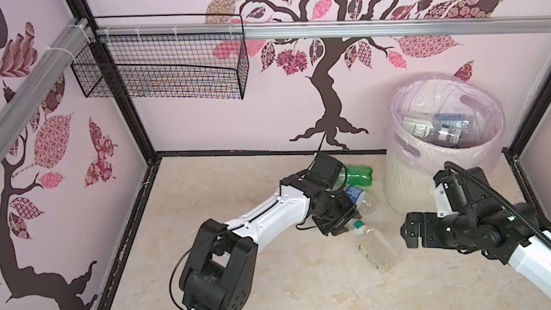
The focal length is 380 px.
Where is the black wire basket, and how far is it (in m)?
(201, 56), 0.967 m
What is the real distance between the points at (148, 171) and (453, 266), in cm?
96.9
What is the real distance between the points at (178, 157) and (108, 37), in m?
0.43
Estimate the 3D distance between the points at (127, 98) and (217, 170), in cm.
31.8
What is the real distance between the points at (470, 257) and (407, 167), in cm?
31.6
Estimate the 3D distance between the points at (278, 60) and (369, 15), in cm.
26.4
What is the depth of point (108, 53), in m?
0.97
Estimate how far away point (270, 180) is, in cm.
117.1
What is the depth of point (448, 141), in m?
0.97
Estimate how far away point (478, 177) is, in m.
0.60
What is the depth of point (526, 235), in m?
0.52
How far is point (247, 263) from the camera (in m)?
0.55
